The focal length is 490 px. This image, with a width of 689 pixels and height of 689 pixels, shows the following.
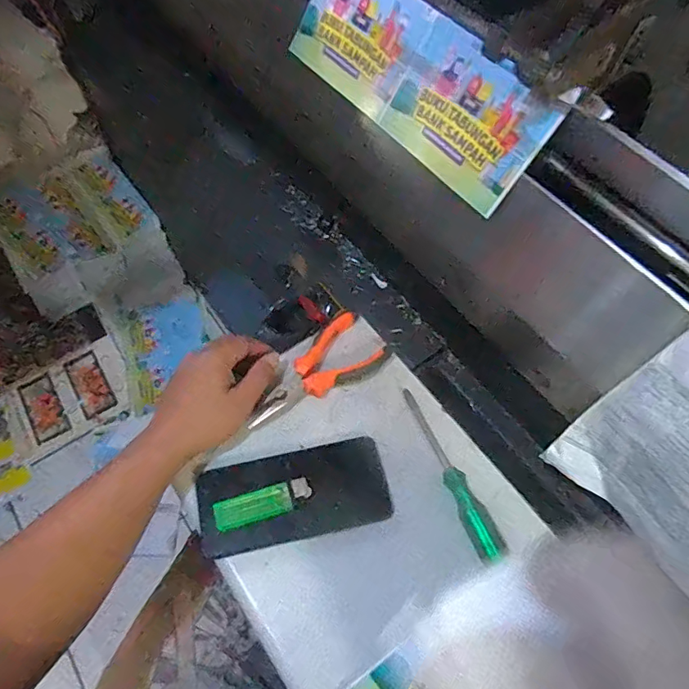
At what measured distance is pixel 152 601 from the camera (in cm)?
50.2

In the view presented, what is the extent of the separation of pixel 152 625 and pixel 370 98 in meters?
0.576

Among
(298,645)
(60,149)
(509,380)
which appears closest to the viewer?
(298,645)

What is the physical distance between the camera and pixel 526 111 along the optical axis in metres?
0.417

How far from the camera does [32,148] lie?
3.964ft

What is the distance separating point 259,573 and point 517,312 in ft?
1.429

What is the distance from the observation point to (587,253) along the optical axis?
0.581 meters

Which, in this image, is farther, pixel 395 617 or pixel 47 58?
pixel 47 58

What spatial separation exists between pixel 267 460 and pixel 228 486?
0.041m

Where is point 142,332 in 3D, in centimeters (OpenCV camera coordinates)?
(-52.5, -3.0, 124.8)

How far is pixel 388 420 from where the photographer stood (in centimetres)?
45.5

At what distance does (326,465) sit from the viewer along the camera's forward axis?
16.89 inches

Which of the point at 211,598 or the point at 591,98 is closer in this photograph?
the point at 591,98

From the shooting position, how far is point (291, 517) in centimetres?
40.9

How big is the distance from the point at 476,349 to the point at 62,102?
115.6cm

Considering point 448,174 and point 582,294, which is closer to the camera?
point 448,174

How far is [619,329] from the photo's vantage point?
1.827 feet

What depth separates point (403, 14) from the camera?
0.476 meters

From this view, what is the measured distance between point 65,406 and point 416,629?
3.528 feet

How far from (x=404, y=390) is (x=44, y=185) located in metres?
1.248

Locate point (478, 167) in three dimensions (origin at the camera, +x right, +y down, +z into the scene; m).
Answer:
(0.118, -0.157, 0.448)

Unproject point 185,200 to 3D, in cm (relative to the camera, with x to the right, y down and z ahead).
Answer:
(-42.3, -37.9, 129.6)

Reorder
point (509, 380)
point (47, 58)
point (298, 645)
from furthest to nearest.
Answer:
point (47, 58)
point (509, 380)
point (298, 645)
